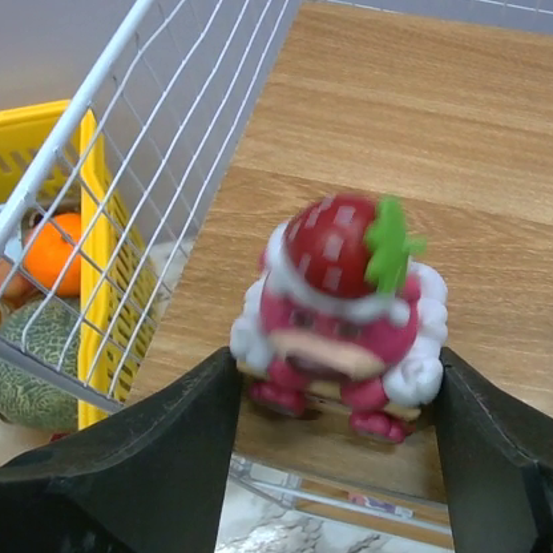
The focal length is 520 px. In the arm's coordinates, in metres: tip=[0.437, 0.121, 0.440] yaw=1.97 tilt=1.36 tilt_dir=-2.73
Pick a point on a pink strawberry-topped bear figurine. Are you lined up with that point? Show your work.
Pink strawberry-topped bear figurine: pixel (342, 310)
Going straight down, the gripper lands at: (334, 359)
Gap right in the image ≈ 0.005 m
Gap up in the image ≈ -0.003 m
Image right, in the arm's axes = (cos(yaw), sin(yaw)) = (cos(1.97), sin(1.97)) = (-0.389, 0.921)
Image up, in the arm's axes = (-sin(yaw), cos(yaw)) = (-0.921, -0.389)
Move = gap right * image right + gap up * image up = 0.005 * (-0.389, 0.921) + (-0.003) * (-0.921, -0.389) = (0.001, 0.006) m
Target = tip + move = (0.437, 0.121) + (0.001, 0.006) = (0.438, 0.127) m
Length of the move = sqrt(0.001^2 + 0.006^2) = 0.006 m
Lined up (within 0.02 m)? 0.006 < 0.02, so yes
